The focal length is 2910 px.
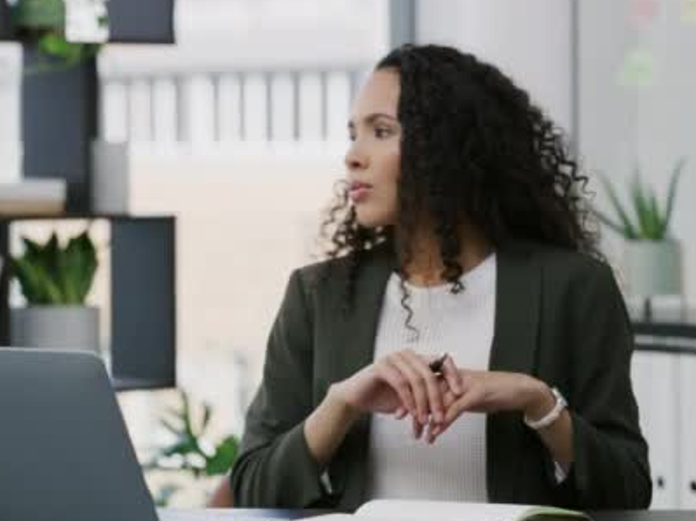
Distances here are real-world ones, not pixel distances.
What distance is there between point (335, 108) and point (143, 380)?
2403 millimetres

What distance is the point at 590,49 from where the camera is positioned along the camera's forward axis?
7861mm

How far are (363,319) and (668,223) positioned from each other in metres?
3.43

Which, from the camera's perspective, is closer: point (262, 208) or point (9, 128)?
point (9, 128)

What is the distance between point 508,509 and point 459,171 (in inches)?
39.0

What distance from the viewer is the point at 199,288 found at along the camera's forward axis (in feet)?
31.2

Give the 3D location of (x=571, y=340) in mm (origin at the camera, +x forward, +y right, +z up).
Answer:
(3997, 307, -110)

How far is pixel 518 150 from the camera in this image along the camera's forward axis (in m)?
4.16

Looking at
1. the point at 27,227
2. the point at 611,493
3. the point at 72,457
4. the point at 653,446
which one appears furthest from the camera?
the point at 27,227

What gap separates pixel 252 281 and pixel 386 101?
5.30 m

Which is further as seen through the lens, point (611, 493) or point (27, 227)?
point (27, 227)

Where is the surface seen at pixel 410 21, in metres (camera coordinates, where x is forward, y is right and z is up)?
(8.18, 0.18, 0.67)

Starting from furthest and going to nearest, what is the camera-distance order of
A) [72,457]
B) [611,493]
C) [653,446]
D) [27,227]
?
[27,227]
[653,446]
[611,493]
[72,457]

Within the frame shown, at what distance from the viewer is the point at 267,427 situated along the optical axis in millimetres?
4024

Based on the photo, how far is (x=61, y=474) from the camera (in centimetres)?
300

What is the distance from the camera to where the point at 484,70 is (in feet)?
13.9

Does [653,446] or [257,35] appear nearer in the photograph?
[653,446]

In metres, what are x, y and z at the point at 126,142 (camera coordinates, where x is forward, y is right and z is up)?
(6.40, -0.49, 0.26)

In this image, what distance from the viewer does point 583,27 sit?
7879 millimetres

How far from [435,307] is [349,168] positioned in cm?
23

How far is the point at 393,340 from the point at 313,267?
0.21m

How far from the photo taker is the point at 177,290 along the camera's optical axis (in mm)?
6575

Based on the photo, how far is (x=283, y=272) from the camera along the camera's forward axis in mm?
9143
